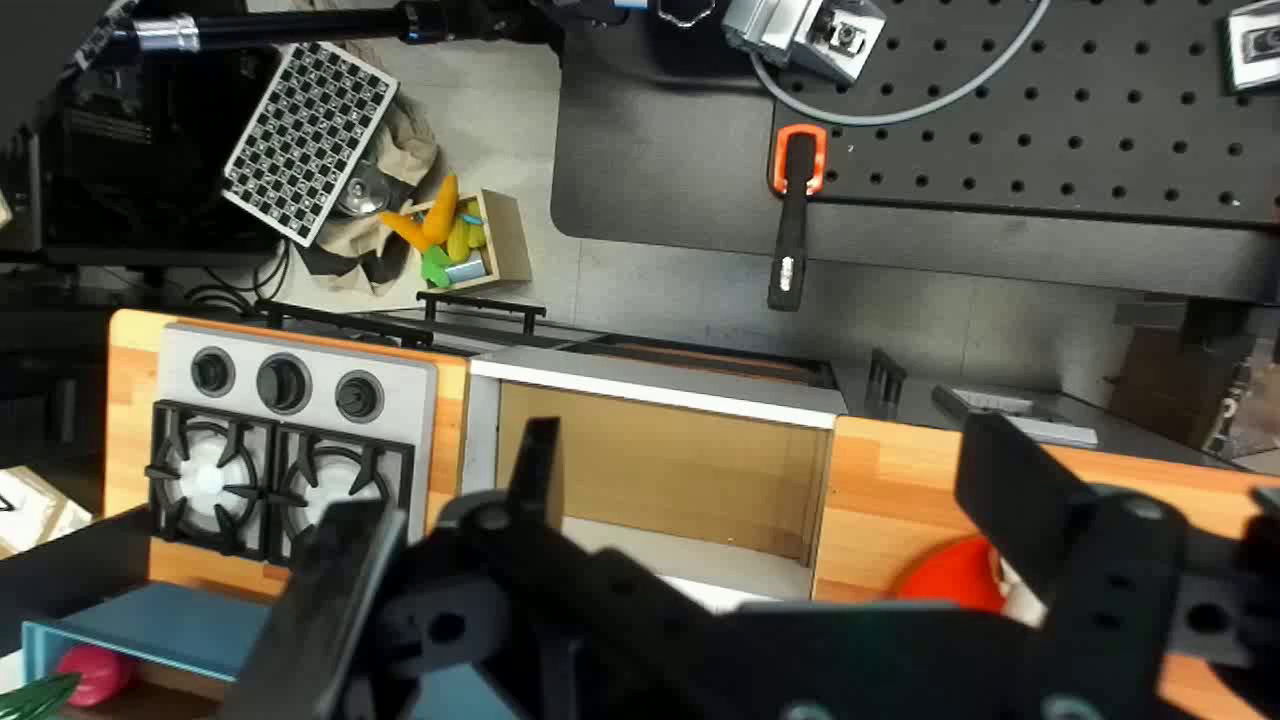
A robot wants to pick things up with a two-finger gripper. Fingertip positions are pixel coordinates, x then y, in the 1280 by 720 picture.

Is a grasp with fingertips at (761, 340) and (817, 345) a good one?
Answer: No

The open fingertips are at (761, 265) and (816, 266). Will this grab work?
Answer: Yes

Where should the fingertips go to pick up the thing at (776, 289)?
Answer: [[764, 221], [824, 222]]

